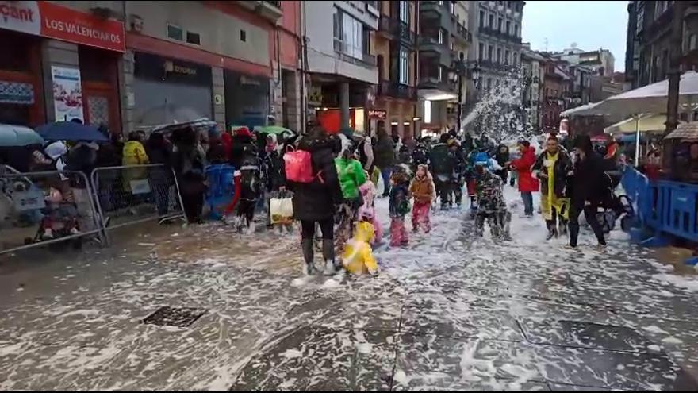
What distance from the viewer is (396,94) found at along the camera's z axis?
987 cm

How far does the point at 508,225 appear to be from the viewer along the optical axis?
7.79 meters

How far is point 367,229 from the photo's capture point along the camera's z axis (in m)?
5.88

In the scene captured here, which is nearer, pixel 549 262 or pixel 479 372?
pixel 479 372

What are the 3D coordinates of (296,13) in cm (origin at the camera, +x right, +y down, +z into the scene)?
(-37, -127, 357)

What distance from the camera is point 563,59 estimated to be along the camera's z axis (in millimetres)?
54219

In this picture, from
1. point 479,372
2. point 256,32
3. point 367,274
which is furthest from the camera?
point 367,274

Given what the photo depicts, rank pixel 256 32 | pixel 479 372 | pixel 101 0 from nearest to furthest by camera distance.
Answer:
pixel 101 0 < pixel 479 372 < pixel 256 32

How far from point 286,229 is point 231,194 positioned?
1770 mm

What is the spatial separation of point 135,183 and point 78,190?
1.37m

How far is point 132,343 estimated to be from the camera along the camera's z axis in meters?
3.76

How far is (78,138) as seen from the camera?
23.1 feet

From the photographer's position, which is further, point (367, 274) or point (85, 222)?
point (85, 222)

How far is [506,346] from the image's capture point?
3680 millimetres

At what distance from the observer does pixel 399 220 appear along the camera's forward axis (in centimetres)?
722

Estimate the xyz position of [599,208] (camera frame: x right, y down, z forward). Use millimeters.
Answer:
(3895, 185, 7980)

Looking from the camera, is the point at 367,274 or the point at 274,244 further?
the point at 274,244

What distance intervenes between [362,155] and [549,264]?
3.86m

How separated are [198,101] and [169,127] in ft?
1.86

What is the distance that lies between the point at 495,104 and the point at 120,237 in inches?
1069

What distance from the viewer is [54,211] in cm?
659

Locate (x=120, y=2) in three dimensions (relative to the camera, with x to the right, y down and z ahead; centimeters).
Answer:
(-88, -74, 197)

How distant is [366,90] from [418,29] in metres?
30.3
